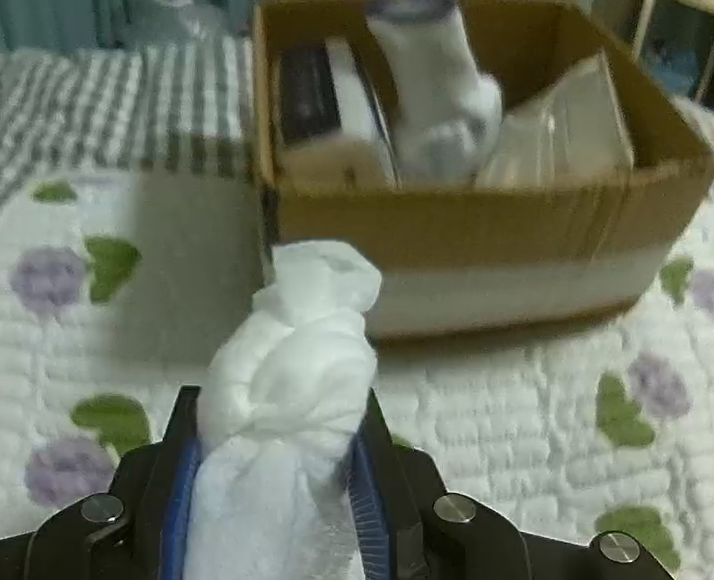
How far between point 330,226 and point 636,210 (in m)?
0.137

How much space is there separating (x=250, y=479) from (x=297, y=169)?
0.164 meters

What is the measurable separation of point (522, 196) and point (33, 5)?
170.1cm

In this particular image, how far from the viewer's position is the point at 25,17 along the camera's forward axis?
4.135 feet

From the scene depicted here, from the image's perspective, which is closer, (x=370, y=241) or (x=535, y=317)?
(x=370, y=241)

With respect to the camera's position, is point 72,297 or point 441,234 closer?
point 441,234

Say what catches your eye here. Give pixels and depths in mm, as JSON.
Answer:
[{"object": "twisted white cloth", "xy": [287, 381], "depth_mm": 100}]

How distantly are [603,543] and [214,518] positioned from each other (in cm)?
6.3

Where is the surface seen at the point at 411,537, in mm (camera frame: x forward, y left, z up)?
(77, -9, -37)

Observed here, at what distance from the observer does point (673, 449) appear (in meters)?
0.250

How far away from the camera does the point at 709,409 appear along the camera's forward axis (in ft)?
0.883

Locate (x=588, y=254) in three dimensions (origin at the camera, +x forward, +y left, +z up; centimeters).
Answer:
(23.7, -10.6, 1.5)

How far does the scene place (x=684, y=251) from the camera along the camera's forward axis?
35.5 cm

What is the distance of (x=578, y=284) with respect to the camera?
25.4 cm

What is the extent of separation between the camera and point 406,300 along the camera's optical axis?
0.241m

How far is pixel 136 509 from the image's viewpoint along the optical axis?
0.253 ft

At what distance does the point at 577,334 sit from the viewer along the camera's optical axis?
295mm

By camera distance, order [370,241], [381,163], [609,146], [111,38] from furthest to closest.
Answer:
[111,38], [609,146], [381,163], [370,241]
